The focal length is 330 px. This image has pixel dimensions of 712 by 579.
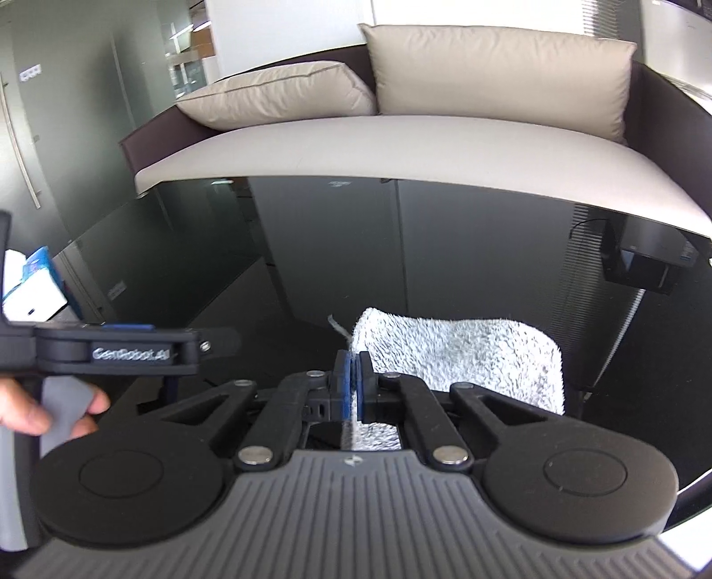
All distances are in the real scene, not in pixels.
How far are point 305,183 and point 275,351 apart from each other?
1.170 feet

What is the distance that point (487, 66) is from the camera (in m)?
0.833

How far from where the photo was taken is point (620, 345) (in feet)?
0.615

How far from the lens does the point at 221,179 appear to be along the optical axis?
658mm

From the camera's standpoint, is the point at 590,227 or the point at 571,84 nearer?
the point at 590,227

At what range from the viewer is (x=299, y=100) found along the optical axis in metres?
1.117

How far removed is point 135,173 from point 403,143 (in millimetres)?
1305

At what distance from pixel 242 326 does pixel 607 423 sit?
29.1cm

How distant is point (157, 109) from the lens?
2456 millimetres

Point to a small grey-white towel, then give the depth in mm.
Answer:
(463, 352), 166 mm

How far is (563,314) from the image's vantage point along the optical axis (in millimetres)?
226

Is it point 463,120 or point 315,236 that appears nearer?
point 315,236

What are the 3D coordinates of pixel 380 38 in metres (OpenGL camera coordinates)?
(0.094, 0.867, -0.953)

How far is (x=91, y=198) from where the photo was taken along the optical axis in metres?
2.149

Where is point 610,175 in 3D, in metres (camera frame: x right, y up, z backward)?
(0.549, 0.225, -0.525)

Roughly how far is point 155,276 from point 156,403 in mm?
218

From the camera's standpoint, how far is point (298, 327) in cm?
26.6

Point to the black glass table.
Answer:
(338, 249)

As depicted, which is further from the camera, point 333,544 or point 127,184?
point 127,184
